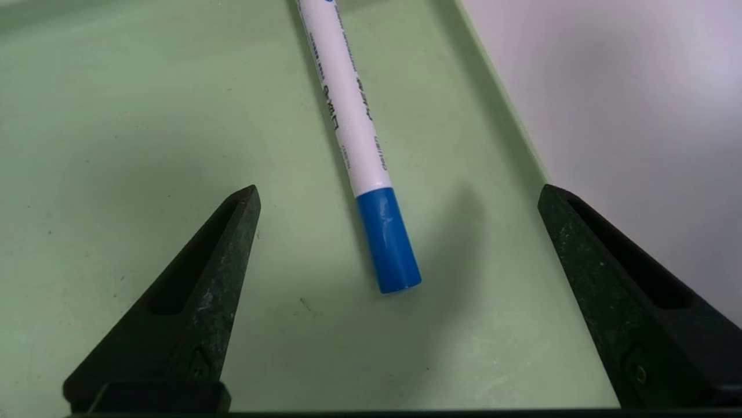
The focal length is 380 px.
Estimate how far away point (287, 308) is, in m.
0.144
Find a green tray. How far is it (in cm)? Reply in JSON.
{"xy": [163, 102], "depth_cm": 15.3}
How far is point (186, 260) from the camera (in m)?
0.086
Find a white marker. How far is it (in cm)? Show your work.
Pixel: (397, 273)
Opposite edges: (340, 147), (377, 136)
Size in pixels = √((377 − 340)² + (147 − 136)²) = 39 px
Actual size ≈ 1.5 cm
Depth = focal length × actual size ÷ size in pixels = 380 × 1.5 ÷ 39 = 14.6 cm
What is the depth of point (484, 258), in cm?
15.2
